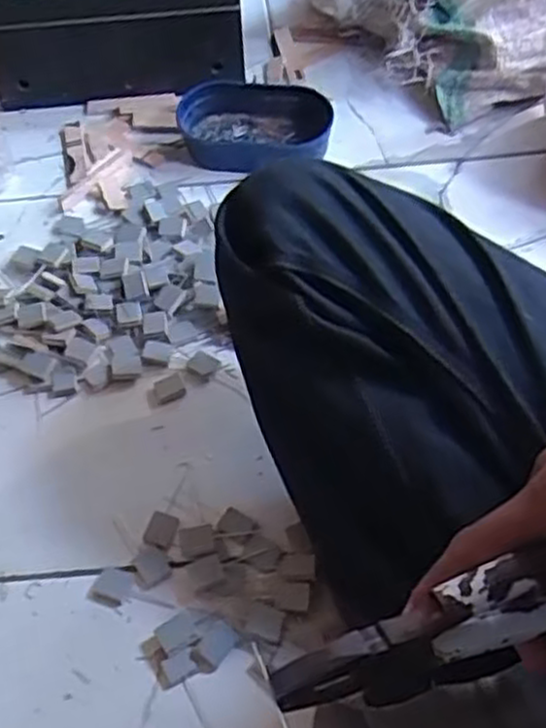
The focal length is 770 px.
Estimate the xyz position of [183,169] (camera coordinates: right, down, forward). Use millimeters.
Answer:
(-93, -201, 791)

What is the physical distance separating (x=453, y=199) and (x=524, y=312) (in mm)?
332

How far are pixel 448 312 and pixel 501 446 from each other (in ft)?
0.268

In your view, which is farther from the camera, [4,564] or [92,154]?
[92,154]

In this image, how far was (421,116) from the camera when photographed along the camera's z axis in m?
0.818

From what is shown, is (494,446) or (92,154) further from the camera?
(92,154)

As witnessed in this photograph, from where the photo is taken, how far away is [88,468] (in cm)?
60.0

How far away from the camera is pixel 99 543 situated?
1.846 feet

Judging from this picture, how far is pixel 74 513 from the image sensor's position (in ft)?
1.892

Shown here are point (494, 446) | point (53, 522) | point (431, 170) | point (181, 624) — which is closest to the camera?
point (494, 446)

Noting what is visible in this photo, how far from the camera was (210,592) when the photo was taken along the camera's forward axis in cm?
53.4

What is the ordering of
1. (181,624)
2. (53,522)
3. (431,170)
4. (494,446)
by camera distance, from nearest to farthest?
(494,446) < (181,624) < (53,522) < (431,170)

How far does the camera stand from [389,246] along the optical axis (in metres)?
0.464

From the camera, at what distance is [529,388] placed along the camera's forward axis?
43.7 centimetres

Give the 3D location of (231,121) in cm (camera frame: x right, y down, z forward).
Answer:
(-4.4, -25.6, 80.9)

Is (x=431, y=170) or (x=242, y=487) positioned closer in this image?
(x=242, y=487)

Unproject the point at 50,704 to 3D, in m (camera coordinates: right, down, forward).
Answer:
(-0.145, 0.220, 0.504)

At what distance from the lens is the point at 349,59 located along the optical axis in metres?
0.889

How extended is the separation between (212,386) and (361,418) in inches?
8.33

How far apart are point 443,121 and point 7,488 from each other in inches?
22.01

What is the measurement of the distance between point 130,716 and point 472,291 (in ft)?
1.120

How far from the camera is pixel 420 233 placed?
1.554 ft

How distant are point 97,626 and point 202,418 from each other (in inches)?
6.96
